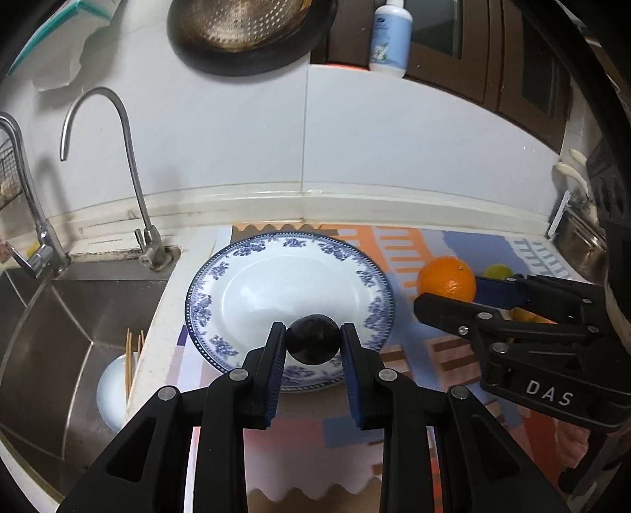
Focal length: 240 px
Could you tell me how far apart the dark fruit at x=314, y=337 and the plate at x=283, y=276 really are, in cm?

16.8

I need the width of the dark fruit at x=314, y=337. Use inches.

1.0

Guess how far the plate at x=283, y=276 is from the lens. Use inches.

10.8

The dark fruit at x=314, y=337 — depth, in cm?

11.1

